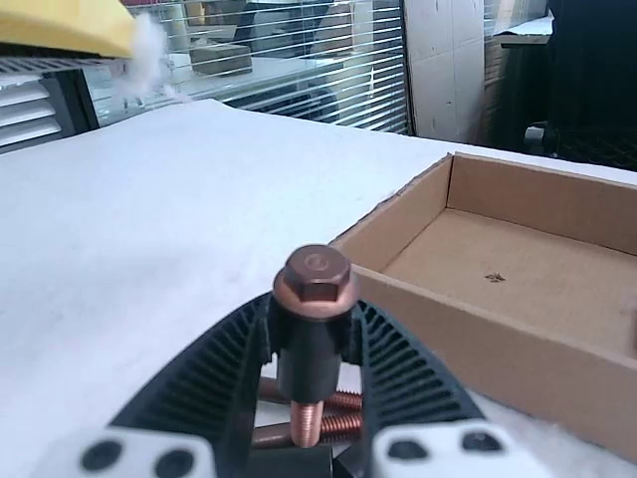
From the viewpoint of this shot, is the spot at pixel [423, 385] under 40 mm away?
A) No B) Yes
A
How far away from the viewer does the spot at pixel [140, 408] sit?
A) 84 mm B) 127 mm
A
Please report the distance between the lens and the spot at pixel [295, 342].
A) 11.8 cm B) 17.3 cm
A
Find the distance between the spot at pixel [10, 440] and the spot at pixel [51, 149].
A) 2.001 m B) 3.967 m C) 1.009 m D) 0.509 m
D
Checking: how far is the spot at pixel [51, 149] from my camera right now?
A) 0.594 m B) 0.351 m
A
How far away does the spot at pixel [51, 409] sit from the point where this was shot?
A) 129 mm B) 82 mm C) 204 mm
C
